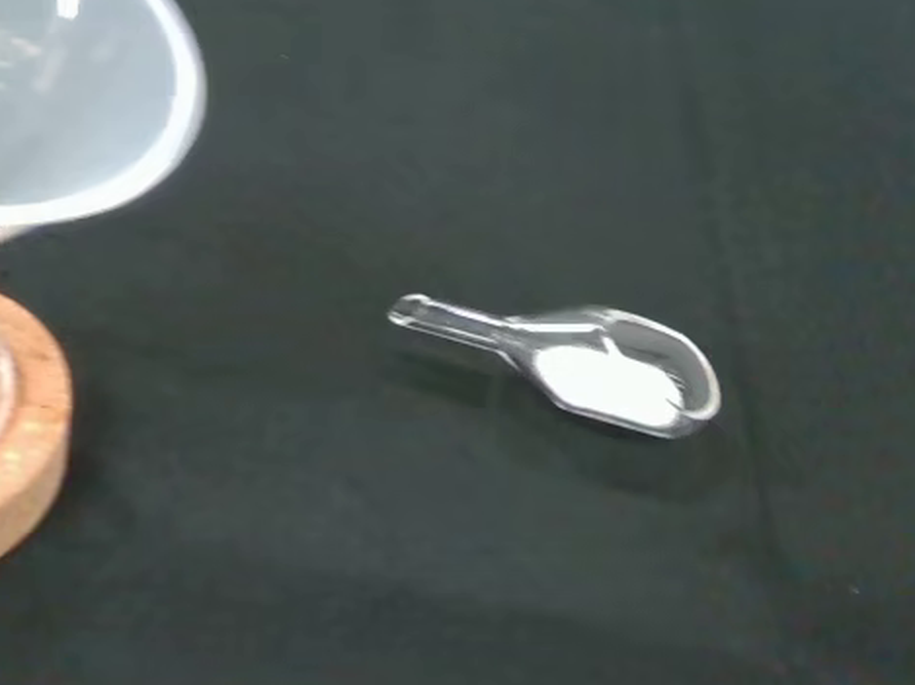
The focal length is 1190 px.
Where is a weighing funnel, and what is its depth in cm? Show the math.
Pixel: (588, 367)
Edge pixels: (399, 302), (721, 399)
Span in the image = √((721 − 399)² + (399 − 302)²) = 336 px
Actual span ≈ 10.6 cm
Depth = focal length × actual span / span in the image = 1190 × 10.6 / 336 = 37.5 cm
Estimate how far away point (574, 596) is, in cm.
34.1
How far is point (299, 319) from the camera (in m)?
0.382
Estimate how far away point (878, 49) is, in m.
0.558
